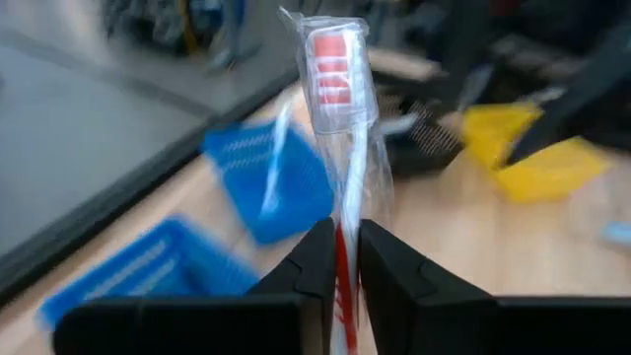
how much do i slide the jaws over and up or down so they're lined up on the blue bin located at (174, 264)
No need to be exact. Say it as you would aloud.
Fifteen centimetres left, twelve centimetres down.
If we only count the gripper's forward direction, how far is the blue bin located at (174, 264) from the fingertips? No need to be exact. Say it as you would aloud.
Sixteen centimetres.
